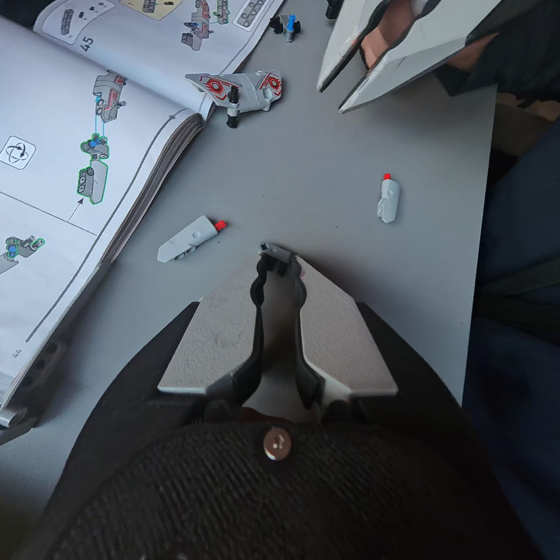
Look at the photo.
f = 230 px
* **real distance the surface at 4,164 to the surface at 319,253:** 7.5 in
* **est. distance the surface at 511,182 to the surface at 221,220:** 10.1 in
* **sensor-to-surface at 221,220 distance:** 6.0 in
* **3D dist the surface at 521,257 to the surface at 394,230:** 3.9 in
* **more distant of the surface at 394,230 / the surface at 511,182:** the surface at 511,182
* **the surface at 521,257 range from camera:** 7.1 in
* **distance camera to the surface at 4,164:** 5.2 in
